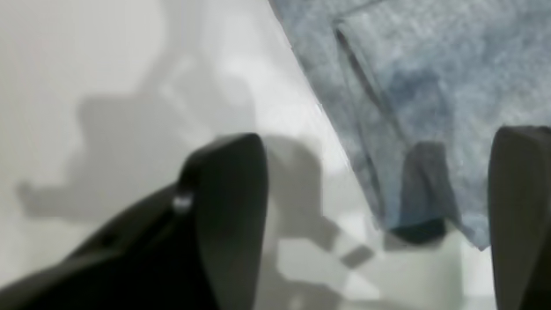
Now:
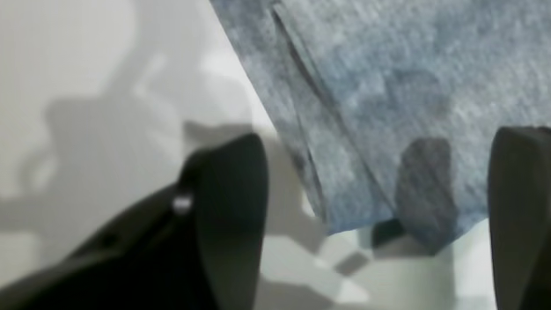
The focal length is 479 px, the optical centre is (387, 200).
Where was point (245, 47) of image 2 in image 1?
[309, 61]
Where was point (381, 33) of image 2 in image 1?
[435, 47]
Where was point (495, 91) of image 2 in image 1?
[539, 97]
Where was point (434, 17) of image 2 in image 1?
[483, 31]
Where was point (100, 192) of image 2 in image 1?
hidden
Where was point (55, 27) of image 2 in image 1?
[143, 49]
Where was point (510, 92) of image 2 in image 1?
out of view
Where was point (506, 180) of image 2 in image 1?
on the gripper
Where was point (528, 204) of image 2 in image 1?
on the gripper
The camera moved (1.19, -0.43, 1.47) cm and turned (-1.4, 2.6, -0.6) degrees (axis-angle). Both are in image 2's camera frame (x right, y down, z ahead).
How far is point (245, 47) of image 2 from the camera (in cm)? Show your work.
In image 1: (309, 61)
Lens distortion: small
With the camera's turn undone = (309, 61) rotated by (1.4, -2.6, 0.6) degrees = (287, 46)
Parallax in x = 287 - 245 = 42 px
Pixels from centre = 287 - 387 = -100 px
Depth = (focal length * move right - pixels from centre * move ahead) / parallax = (479 * 1.19 - (-100) * 1.47) / 42 = (570.01 - (-147)) / 42 = 717.01 / 42 = 17.1 cm
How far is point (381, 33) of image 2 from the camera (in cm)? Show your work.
In image 1: (435, 47)
Lens distortion: small
With the camera's turn undone = (435, 47) rotated by (1.4, -2.6, 0.6) degrees = (415, 35)
Parallax in x = 415 - 381 = 34 px
Pixels from centre = 415 - 387 = 28 px
Depth = (focal length * move right - pixels from centre * move ahead) / parallax = (479 * 1.19 - 28 * 1.47) / 34 = (570.01 - 41.16) / 34 = 528.85 / 34 = 15.6 cm
